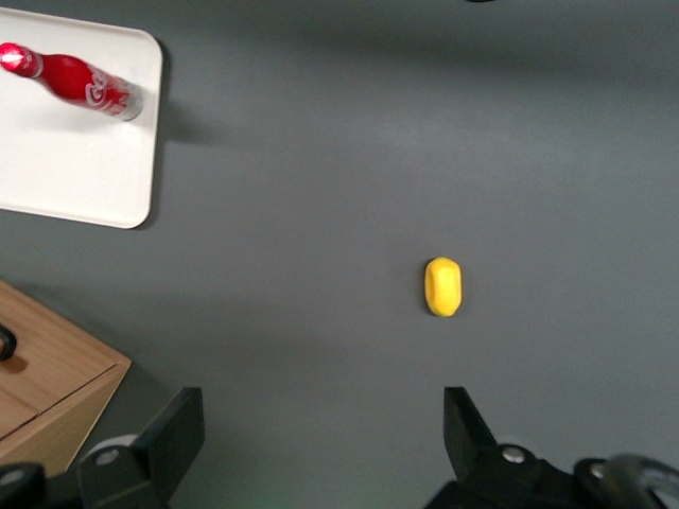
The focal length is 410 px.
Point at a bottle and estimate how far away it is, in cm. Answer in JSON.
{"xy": [76, 82], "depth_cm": 43.6}
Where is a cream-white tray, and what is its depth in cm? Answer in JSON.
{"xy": [76, 163], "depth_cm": 56.9}
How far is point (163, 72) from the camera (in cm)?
54.8
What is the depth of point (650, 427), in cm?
61.1
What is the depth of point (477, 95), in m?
0.54
